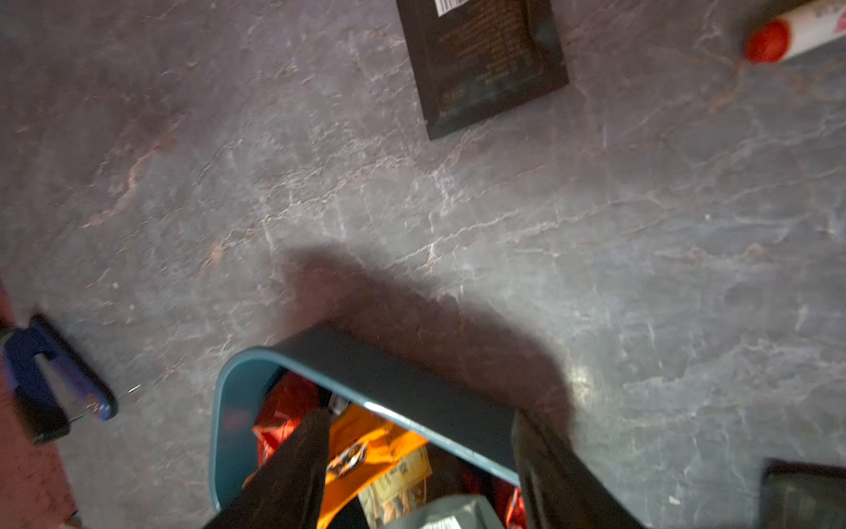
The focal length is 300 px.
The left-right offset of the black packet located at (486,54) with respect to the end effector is 3.7 cm to the right.
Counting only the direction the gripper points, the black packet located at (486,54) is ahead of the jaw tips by 13.3 cm.
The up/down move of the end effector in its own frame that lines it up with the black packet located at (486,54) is 11.0 cm up.
